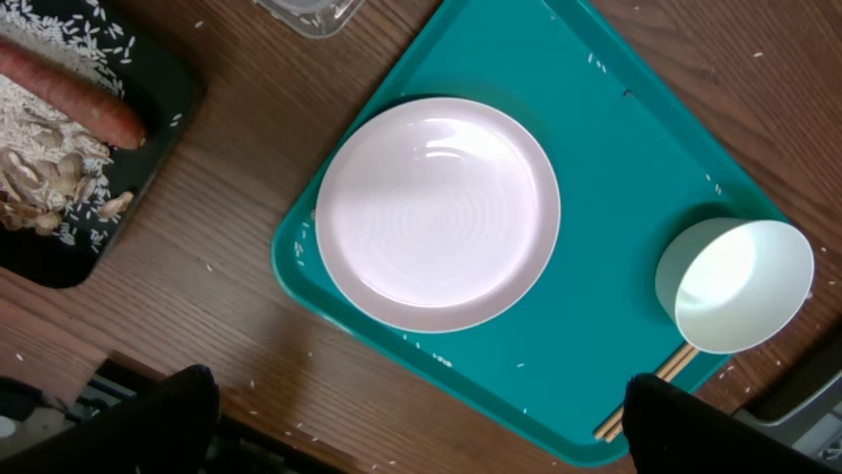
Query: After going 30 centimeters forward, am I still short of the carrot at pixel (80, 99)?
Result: no
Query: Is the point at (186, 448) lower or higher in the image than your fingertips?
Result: lower
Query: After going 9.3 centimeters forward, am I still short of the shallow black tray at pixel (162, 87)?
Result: yes
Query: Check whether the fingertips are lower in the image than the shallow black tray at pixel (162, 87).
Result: yes
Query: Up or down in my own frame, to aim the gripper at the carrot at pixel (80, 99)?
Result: up
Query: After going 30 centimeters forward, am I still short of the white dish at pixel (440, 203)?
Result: no
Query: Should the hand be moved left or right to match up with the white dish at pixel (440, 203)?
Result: right
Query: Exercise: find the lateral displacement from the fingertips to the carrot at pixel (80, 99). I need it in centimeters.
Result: 20.9 centimeters to the left
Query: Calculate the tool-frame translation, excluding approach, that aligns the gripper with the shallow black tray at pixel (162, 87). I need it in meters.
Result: 0.174 meters to the left, then 0.038 meters up
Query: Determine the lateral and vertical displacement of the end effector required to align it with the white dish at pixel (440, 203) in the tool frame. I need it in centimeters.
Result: 1.3 centimeters to the right, then 5.1 centimeters down
